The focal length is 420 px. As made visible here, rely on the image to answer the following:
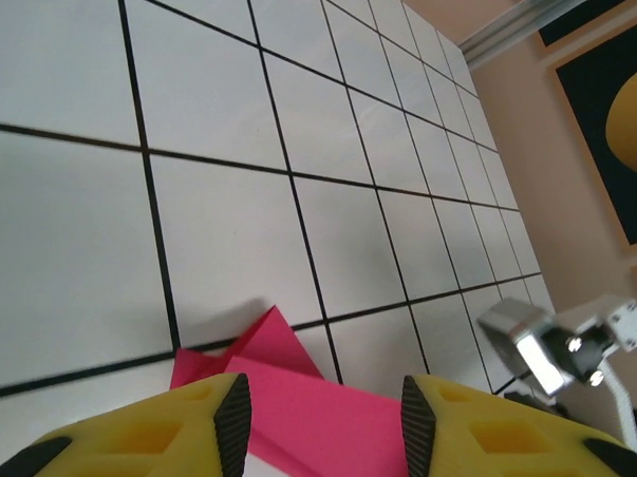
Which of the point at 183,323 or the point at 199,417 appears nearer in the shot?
the point at 199,417

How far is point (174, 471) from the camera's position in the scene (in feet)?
0.185

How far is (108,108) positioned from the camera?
0.655 ft

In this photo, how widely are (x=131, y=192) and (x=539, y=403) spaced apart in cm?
24.9

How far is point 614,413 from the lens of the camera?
195 millimetres

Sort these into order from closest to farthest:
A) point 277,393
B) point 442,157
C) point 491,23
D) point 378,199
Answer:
point 277,393 < point 378,199 < point 442,157 < point 491,23

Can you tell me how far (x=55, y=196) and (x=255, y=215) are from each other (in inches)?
4.06

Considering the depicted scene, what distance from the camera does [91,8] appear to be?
0.211 meters

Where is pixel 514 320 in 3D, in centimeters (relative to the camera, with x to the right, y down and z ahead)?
(9.9, 4.1, 20.8)

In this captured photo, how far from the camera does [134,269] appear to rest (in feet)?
0.600

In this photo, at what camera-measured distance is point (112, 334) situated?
168 mm

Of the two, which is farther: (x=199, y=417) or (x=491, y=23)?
(x=491, y=23)

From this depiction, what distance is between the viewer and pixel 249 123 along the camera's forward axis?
0.268 m

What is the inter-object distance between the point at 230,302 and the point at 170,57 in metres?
0.144

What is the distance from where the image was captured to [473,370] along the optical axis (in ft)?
1.224

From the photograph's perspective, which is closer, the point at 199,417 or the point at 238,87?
the point at 199,417

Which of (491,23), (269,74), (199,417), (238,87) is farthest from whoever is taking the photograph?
(491,23)

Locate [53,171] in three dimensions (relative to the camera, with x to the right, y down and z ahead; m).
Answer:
(-0.110, -0.028, 0.172)

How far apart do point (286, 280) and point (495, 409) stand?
0.595 feet

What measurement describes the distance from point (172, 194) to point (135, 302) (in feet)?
0.192

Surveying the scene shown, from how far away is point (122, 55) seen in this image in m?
0.215

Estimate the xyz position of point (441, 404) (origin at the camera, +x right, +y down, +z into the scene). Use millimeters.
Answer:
(22, 30, 74)

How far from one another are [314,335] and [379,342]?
63 mm
